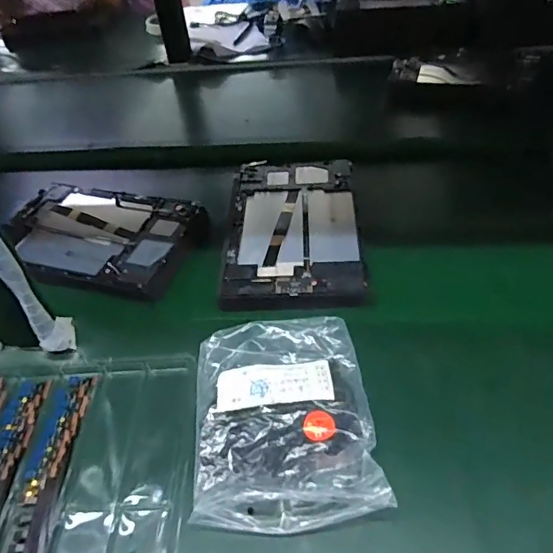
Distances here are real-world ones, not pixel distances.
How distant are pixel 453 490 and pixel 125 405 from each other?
28.3 cm

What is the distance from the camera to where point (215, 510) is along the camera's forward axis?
13.58 inches

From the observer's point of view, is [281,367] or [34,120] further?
[34,120]

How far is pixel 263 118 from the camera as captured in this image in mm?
1074

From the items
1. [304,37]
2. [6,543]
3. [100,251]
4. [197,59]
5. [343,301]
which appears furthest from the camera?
[304,37]

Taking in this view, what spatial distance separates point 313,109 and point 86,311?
768mm

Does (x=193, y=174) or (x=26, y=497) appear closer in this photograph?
(x=26, y=497)

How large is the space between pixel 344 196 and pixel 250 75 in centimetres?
56.6

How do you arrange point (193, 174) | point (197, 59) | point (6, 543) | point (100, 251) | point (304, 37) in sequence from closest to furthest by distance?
point (6, 543) < point (100, 251) < point (193, 174) < point (197, 59) < point (304, 37)

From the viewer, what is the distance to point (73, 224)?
0.594m

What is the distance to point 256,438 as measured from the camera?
379mm

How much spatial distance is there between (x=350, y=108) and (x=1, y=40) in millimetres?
943

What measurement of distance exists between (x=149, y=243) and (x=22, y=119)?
3.146 feet

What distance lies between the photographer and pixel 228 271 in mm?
504

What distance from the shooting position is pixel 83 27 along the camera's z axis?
1.252 metres

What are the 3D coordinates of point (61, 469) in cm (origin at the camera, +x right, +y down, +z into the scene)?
(-17.4, 15.6, 38.2)

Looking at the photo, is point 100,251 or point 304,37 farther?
point 304,37

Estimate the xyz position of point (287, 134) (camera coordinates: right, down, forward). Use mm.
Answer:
(27, -331, 1101)

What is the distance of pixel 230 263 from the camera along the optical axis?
0.511m

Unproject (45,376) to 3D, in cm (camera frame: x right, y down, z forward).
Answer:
(-22.1, 9.6, 45.1)

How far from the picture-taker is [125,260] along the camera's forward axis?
1.748ft

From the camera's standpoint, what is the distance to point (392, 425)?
0.406m

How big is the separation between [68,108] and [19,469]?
45.15 inches
